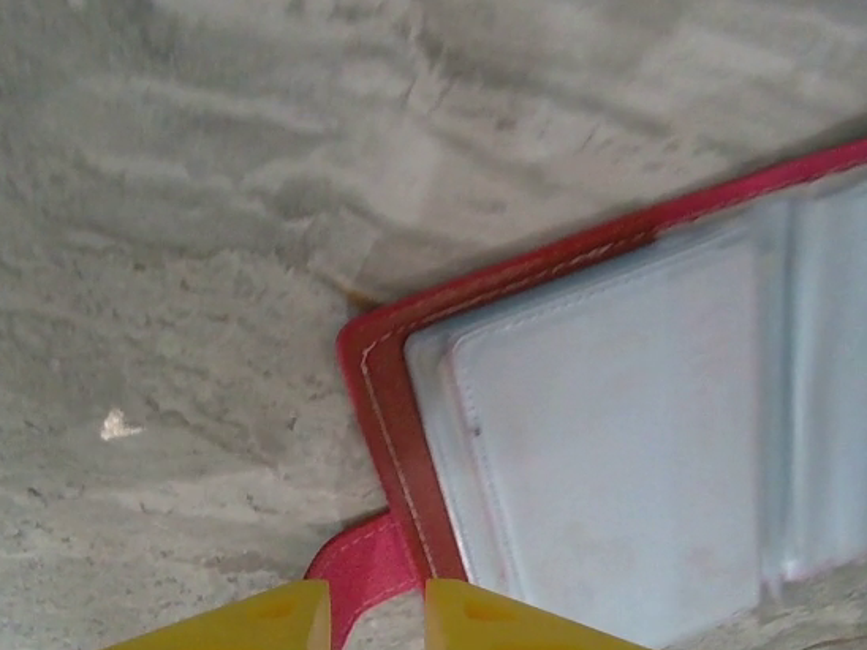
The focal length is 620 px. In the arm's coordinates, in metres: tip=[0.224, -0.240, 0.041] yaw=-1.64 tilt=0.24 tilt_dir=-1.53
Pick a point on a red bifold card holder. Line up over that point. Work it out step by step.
Red bifold card holder: pixel (611, 419)
Going straight down, the gripper lands at: (341, 503)
Gap right in the picture ~ 0.049 m
Gap up in the picture ~ 0.016 m
Picture right, in the arm's axes = (cos(yaw), sin(yaw)) = (cos(-1.64), sin(-1.64)) = (-0.069, -0.998)
Picture up, in the arm's axes = (-sin(yaw), cos(yaw)) = (0.998, -0.069)
Move = gap right * picture right + gap up * picture up = 0.049 * (-0.069, -0.998) + 0.016 * (0.998, -0.069) = (0.013, -0.050) m
New position = tip + move = (0.224, -0.240) + (0.013, -0.050) = (0.237, -0.290) m
Length of the move = sqrt(0.013**2 + (-0.050)**2) = 0.052 m
Already lined up (within 0.02 m)? 0.052 >= 0.02, so no
